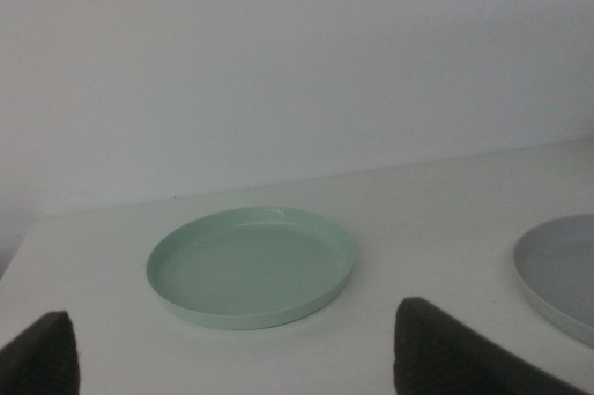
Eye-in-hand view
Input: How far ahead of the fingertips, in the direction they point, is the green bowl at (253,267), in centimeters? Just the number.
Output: 31.3
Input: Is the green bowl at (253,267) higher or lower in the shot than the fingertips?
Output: Higher.
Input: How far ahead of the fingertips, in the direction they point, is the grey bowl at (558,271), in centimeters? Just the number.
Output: 25.0
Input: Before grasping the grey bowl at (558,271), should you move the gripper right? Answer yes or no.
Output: Yes.
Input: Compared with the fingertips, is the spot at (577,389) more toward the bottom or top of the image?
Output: Bottom.
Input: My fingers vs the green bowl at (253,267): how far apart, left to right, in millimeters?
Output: right: 22
